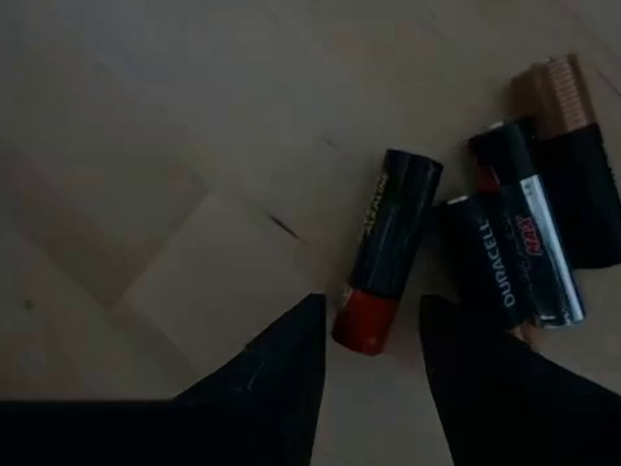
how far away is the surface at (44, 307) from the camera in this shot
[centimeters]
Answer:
I'd estimate 12.4 centimeters.
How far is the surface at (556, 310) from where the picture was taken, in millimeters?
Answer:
I'd say 91 millimeters.
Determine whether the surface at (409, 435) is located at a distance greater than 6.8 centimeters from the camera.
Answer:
yes
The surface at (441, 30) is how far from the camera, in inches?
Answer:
About 3.9 inches.
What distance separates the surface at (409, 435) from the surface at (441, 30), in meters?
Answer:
Just about 0.106 meters.
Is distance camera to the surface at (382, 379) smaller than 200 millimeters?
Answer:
yes
